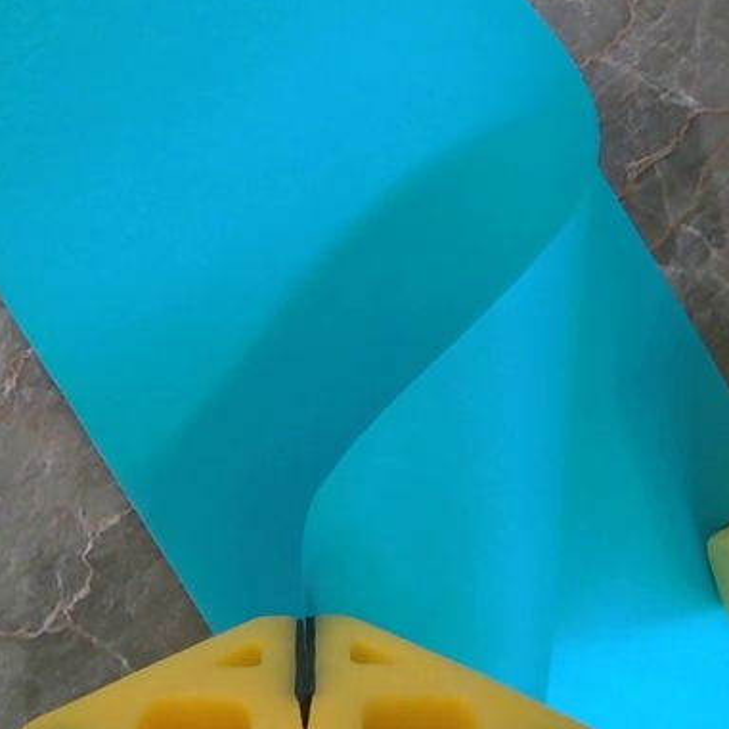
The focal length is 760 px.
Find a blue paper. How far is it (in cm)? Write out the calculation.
Location: (263, 167)
Edges: (88, 429), (591, 108)
Size in pixels = √((591 - 88)² + (429 - 108)²) = 597 px
Real size ≈ 9.8 cm
Depth = focal length · real size / size in pixels = 760 · 9.8 / 597 = 12.5 cm
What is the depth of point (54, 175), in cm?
11.4
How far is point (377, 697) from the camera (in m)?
0.071
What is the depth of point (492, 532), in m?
0.118
